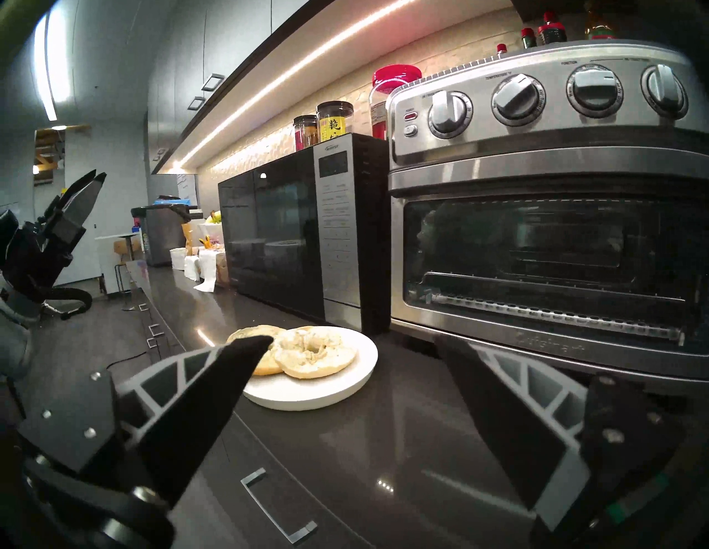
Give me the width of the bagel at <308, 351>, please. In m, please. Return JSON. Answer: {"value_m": 0.090}
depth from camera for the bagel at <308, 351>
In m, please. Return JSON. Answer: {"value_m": 0.330}
